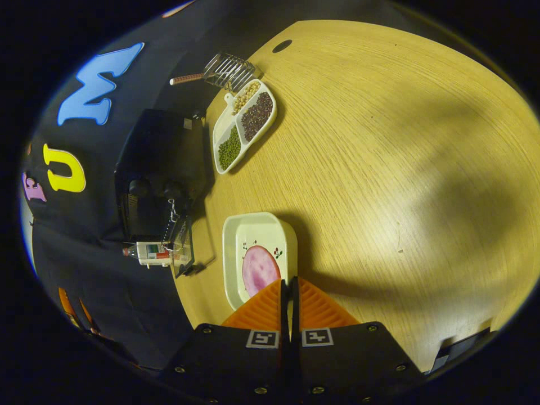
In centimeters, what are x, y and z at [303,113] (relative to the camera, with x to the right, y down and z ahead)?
(3.6, -11.5, 18.4)

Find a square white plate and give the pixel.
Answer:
[248, 233]

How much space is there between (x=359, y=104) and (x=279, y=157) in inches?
4.43

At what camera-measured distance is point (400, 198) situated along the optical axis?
10.6 cm

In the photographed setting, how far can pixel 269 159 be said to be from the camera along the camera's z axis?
224 millimetres

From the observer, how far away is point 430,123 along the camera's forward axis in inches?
3.32

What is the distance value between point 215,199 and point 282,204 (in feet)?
0.623

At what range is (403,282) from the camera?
0.313 ft

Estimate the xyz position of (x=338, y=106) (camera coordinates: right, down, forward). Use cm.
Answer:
(6.5, -10.9, 14.9)

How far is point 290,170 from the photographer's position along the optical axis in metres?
0.194

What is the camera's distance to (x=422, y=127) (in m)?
0.090

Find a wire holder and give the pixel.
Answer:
[229,70]

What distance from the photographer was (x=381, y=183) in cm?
11.9

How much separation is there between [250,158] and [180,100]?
0.421m

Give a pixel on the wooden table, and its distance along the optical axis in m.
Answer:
[386,169], 0.115 m

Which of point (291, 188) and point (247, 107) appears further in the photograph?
point (247, 107)

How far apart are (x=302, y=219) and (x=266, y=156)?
0.108 m

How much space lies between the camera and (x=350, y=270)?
132 mm

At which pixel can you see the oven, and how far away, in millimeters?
[162, 161], 332 millimeters

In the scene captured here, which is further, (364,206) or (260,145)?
(260,145)

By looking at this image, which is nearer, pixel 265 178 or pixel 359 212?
pixel 359 212
